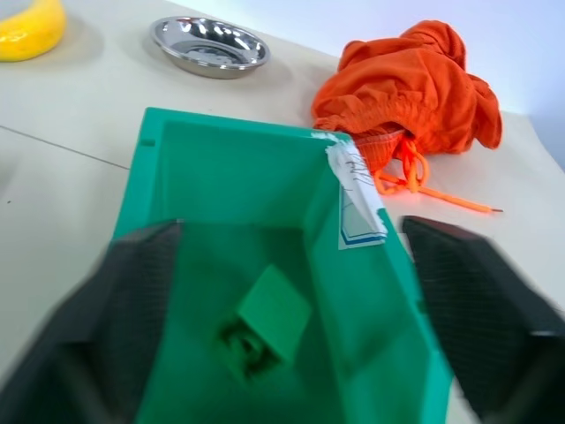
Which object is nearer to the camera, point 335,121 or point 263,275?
point 263,275

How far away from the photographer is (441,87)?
0.371 metres

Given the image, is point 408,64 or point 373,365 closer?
point 373,365

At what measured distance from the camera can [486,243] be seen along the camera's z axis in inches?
2.90

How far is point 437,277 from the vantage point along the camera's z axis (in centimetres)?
8.2

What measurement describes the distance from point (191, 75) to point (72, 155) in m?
0.198

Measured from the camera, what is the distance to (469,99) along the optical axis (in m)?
0.386

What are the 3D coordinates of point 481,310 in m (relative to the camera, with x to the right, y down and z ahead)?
(0.039, 0.019, 0.066)

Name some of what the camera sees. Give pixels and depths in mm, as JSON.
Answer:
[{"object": "green block", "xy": [269, 326], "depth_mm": 171}]

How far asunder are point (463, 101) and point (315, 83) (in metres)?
0.201

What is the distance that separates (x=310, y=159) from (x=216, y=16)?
0.477 meters

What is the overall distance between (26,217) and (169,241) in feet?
0.662

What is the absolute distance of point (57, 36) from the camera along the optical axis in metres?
0.371

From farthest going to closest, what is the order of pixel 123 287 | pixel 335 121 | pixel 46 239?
pixel 335 121, pixel 46 239, pixel 123 287

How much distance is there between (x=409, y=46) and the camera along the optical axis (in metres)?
0.406

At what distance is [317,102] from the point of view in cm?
41.0

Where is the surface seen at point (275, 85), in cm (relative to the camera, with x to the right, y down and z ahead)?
(-0.2, -17.1, 47.1)

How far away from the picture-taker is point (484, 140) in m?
0.421
